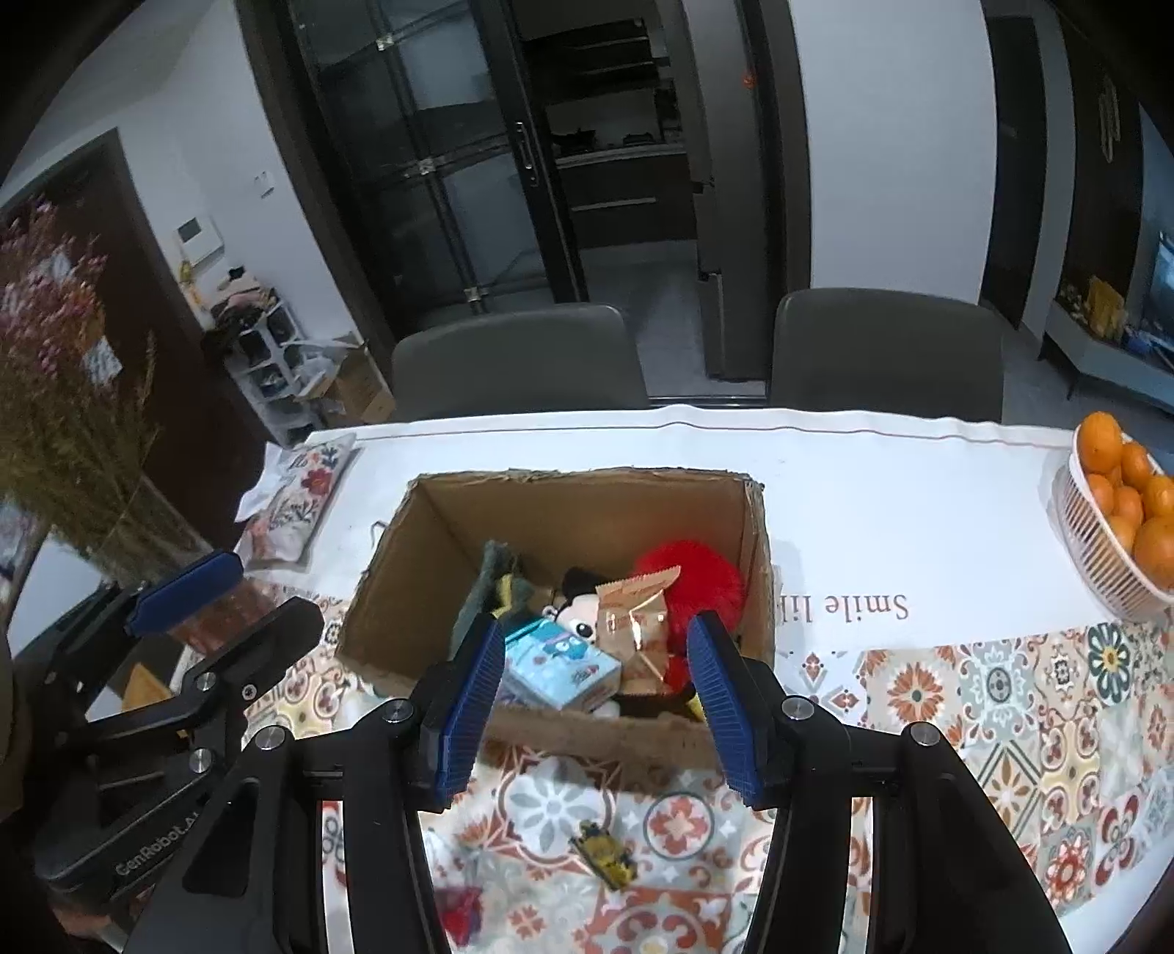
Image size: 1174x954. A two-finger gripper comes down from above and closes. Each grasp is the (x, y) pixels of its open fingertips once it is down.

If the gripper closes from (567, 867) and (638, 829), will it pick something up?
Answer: Yes

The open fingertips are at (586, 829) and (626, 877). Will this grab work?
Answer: No

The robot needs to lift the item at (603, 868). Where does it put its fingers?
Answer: [[577, 868], [634, 837]]

